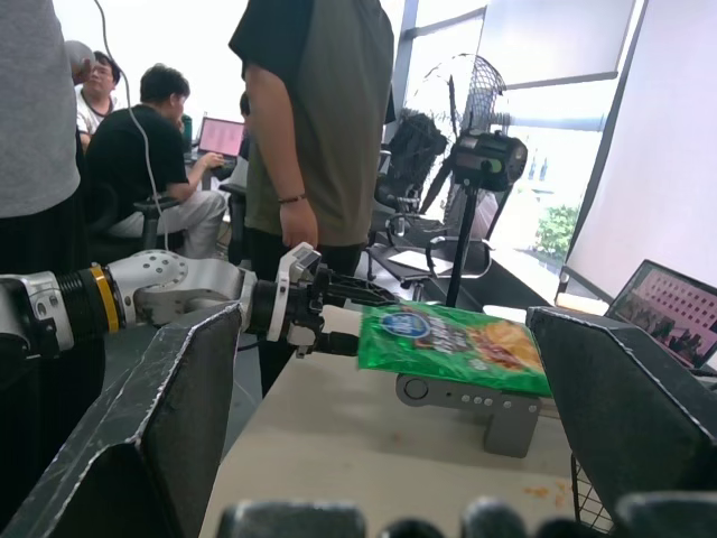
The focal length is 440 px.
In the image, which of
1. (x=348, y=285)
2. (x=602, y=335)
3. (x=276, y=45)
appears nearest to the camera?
(x=602, y=335)

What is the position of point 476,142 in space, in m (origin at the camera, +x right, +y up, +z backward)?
(0.313, 0.319, -1.119)

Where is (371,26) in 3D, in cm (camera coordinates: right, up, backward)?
(3.8, 51.0, -92.4)

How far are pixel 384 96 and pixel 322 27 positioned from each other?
19.3cm

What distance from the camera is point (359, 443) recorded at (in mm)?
406

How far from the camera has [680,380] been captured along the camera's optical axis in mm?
65

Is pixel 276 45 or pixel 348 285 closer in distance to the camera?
pixel 348 285

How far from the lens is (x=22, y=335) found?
32.2 cm

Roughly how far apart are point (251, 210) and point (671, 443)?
93.6cm

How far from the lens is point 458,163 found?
44.92 inches

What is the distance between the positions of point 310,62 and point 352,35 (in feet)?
0.348

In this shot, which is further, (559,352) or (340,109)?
(340,109)

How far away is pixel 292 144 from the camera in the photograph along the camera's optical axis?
87.5 centimetres

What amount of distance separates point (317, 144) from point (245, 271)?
0.570 meters

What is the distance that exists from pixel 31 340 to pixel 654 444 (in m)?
0.387

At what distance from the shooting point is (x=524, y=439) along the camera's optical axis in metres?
0.416

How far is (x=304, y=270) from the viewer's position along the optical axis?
43.1 centimetres

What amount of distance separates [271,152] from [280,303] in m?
0.532

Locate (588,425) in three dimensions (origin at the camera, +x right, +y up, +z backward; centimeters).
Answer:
(4.3, -2.9, -8.1)

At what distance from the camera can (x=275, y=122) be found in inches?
33.72

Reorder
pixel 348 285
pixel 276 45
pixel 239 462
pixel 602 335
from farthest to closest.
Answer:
pixel 276 45, pixel 348 285, pixel 239 462, pixel 602 335

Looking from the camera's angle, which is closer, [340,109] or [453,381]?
[453,381]

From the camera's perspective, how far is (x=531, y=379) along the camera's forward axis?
41.1 cm
